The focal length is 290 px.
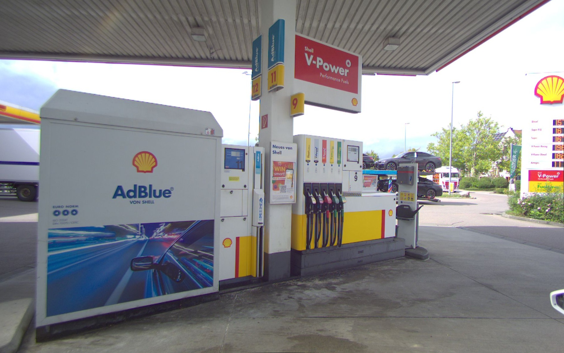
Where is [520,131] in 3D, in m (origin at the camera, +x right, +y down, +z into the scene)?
(12.40, -2.38, 15.20)

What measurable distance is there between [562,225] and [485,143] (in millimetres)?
53706

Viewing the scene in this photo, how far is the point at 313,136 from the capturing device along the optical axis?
14.9 feet

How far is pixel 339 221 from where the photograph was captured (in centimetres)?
476

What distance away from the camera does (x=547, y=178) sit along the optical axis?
14.7 metres

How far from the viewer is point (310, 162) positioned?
4529 millimetres

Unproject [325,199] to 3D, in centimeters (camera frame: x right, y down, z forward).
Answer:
(64, 32, 453)

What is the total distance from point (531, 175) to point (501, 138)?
58.4 metres

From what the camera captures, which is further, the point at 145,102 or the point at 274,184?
the point at 274,184

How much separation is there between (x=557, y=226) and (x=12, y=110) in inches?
1139

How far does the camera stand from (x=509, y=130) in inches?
2397

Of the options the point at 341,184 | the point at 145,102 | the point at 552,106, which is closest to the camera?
the point at 145,102

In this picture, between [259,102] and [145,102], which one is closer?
[145,102]

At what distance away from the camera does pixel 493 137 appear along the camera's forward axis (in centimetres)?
6257

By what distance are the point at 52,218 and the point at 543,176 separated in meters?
19.5

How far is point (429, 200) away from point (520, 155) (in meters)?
7.75

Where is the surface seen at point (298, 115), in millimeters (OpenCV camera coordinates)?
(215, -925, 4401)

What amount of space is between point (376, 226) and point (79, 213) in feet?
15.0

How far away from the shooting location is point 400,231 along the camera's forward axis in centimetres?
633

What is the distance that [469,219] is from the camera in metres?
12.1

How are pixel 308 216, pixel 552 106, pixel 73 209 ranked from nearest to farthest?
1. pixel 73 209
2. pixel 308 216
3. pixel 552 106

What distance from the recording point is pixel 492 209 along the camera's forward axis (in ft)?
55.9

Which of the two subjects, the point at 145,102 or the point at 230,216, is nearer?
the point at 145,102
